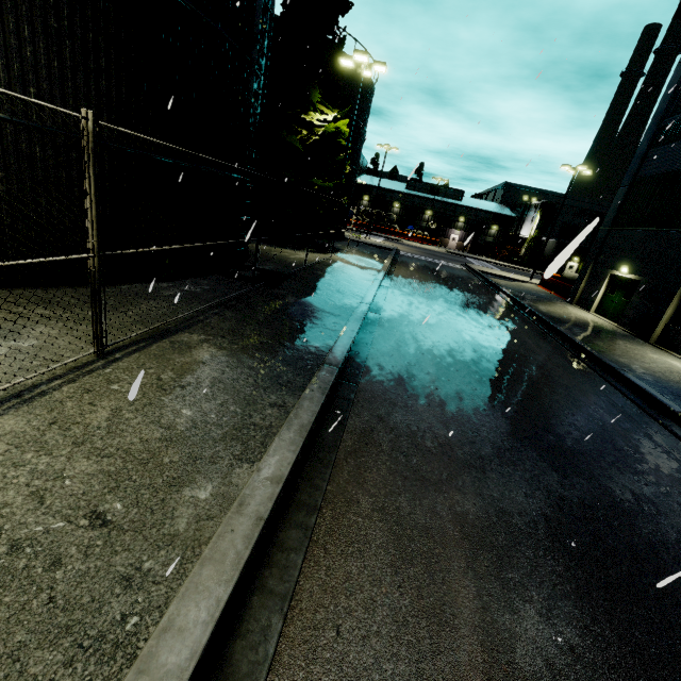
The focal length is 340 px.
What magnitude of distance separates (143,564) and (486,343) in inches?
394

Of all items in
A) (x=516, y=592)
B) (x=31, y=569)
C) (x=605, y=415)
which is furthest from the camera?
(x=605, y=415)

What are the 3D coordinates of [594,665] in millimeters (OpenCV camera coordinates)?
(2002, 2564, 2686)

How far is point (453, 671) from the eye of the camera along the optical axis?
245 cm

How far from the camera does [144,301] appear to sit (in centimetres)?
739

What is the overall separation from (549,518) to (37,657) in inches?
190

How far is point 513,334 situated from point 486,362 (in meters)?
4.26

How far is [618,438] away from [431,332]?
508 cm

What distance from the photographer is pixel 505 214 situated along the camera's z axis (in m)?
60.5

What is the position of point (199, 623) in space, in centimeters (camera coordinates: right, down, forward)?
(-89, 179, 215)

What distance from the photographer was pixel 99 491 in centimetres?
323

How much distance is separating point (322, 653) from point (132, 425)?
3082 millimetres

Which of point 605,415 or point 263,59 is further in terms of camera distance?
point 263,59

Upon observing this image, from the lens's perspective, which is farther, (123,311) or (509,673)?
(123,311)

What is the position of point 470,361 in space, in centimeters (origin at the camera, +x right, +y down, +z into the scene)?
(332, 53, 867)

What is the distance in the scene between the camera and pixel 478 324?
41.5ft

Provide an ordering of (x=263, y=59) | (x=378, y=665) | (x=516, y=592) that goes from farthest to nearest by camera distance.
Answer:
(x=263, y=59), (x=516, y=592), (x=378, y=665)

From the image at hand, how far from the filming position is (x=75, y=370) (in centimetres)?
459

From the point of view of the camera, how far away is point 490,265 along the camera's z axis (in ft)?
149

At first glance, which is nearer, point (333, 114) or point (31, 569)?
point (31, 569)

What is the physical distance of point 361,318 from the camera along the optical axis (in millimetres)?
9070

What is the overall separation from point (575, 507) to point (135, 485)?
520 centimetres

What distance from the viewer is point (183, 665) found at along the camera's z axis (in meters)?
1.95
